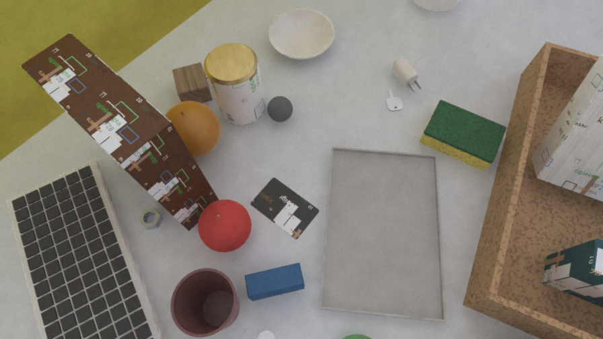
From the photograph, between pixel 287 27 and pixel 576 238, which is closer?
pixel 576 238

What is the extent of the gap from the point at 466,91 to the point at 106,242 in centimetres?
58.9

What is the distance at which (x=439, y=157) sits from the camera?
0.57 m

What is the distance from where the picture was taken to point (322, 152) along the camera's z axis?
0.58m

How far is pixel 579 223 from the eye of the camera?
1.707ft

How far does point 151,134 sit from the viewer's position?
34.4cm

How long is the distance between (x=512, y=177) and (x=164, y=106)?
0.52m

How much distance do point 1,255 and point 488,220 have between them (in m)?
0.67

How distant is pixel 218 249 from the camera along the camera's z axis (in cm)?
47.7

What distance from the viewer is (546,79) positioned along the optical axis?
0.61 m

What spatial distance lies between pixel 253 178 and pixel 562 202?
44.1 centimetres

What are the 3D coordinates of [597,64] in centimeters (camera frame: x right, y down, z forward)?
(36.9, -13.1, 47.1)

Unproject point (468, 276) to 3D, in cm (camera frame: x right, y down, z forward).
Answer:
(21.9, 14.1, 49.5)

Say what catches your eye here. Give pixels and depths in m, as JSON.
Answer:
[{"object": "can", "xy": [235, 83], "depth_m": 0.501}, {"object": "bowl", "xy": [301, 33], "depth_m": 0.672}, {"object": "plug", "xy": [405, 73], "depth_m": 0.603}, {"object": "box", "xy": [124, 126], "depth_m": 0.348}]

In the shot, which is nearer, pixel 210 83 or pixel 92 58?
pixel 92 58

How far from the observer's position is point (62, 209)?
0.53m

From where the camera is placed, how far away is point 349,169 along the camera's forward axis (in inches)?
22.05

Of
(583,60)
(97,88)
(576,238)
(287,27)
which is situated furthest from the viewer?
(287,27)
